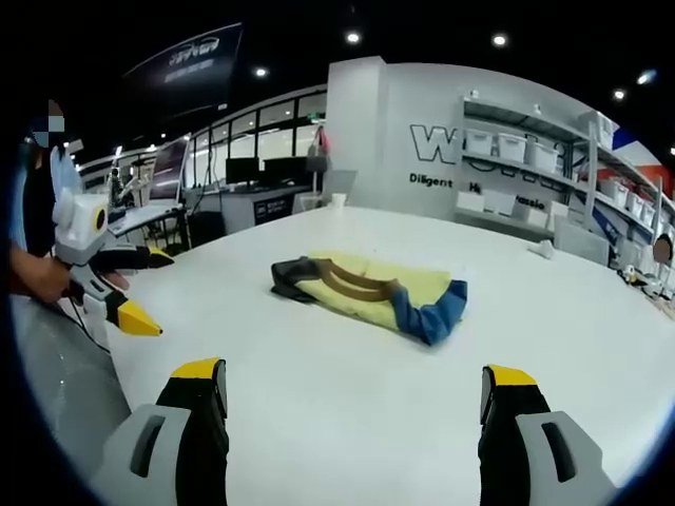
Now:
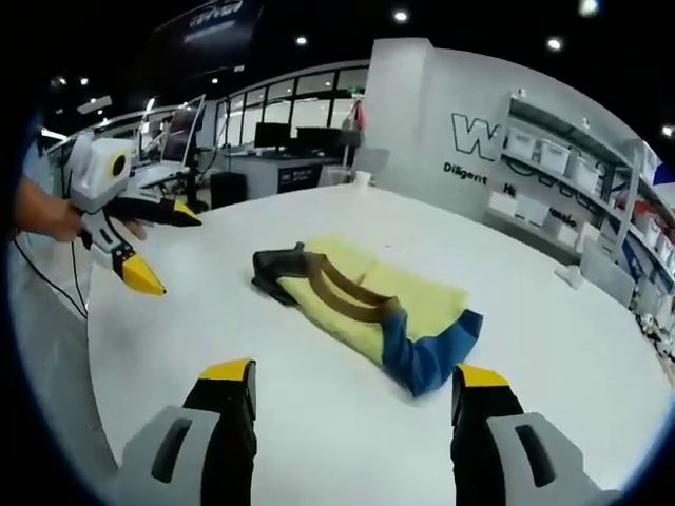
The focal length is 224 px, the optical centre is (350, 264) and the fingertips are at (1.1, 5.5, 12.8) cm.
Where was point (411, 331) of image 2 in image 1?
[414, 302]
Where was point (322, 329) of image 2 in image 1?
[341, 314]
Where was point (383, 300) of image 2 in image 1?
[386, 284]
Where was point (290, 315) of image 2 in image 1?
[310, 310]
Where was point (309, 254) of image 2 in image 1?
[317, 260]
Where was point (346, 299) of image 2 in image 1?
[356, 288]
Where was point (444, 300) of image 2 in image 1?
[433, 279]
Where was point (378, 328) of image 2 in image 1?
[387, 304]
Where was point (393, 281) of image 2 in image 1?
[389, 272]
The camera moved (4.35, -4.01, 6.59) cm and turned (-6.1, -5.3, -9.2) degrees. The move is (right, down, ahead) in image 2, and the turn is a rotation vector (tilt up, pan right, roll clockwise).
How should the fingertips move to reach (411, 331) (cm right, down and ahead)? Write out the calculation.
In image 1: (414, 302)
Lens distortion: small
Without the rotation = (414, 302) rotated by (6.1, 5.3, 9.2) degrees = (431, 290)
Parallax in y = 290 - 331 = -41 px
Pixels from centre = 290 - 264 = 26 px
Depth = (focal length * move down - pixels from centre * move ahead) / parallax = (224 * (-4.01) - 26 * 6.59) / (-41) = (-898.24 - 171.34) / (-41) = -1069.58 / (-41) = 26.1 cm
Right of the camera ≈ 7.7 cm
Down from the camera ≈ 8.4 cm
From the fingertips = (right, down, depth) - fingertips = (7.7, 8.4, 26.1) - (1.1, 5.5, 12.8) = (6.6, 2.9, 13.3) cm
Would the fingertips close on that exact spot? no
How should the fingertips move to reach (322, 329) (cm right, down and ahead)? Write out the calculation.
In image 1: (341, 314)
Lens distortion: small
Without the rotation = (341, 314) rotated by (6.1, 5.3, 9.2) degrees = (356, 289)
Parallax in y = 289 - 329 = -40 px
Pixels from centre = 289 - 264 = 25 px
Depth = (focal length * move down - pixels from centre * move ahead) / parallax = (224 * (-4.01) - 25 * 6.59) / (-40) = (-898.24 - 164.75) / (-40) = -1062.99 / (-40) = 26.6 cm
Right of the camera ≈ -3.4 cm
Down from the camera ≈ 8.0 cm
From the fingertips = (right, down, depth) - fingertips = (-3.4, 8.0, 26.6) - (1.1, 5.5, 12.8) = (-4.5, 2.5, 13.8) cm
Would the fingertips close on that exact spot? no
